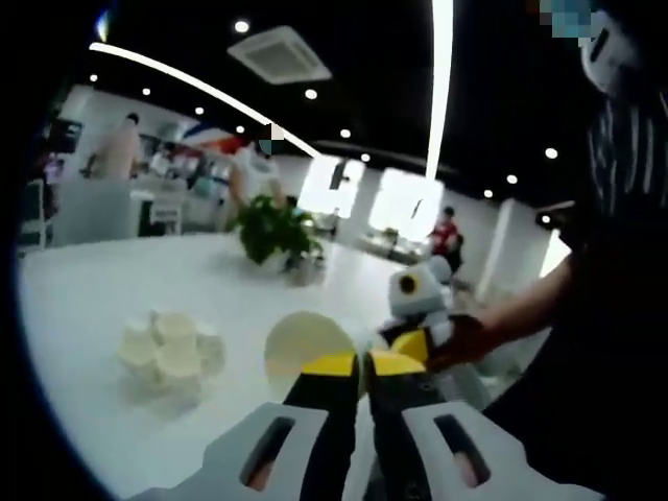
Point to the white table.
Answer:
(95, 282)

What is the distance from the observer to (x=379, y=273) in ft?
4.696

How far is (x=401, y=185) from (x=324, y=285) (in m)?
4.826

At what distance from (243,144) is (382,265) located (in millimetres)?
5514

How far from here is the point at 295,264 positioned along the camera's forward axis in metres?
0.878

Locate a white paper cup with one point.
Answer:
(295, 341)

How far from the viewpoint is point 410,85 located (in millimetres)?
2143

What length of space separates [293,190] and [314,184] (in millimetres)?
668

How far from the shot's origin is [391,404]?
2.49 inches

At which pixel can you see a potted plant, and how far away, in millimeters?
[273, 232], 748 millimeters

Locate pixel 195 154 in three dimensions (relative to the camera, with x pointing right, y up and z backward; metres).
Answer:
(-3.674, 2.315, -3.666)

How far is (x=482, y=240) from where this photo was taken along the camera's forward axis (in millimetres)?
4719

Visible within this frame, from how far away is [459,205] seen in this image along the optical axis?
15.935 feet

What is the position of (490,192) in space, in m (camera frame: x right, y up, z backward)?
(3.249, 1.574, -4.600)

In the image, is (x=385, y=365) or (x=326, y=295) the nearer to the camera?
(x=385, y=365)

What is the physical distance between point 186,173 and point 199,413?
17.117ft

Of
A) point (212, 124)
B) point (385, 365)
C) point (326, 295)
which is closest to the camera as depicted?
point (385, 365)

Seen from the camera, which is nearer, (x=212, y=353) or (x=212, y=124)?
(x=212, y=353)

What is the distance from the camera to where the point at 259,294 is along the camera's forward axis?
2.193 feet

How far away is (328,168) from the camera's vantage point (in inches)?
217.57
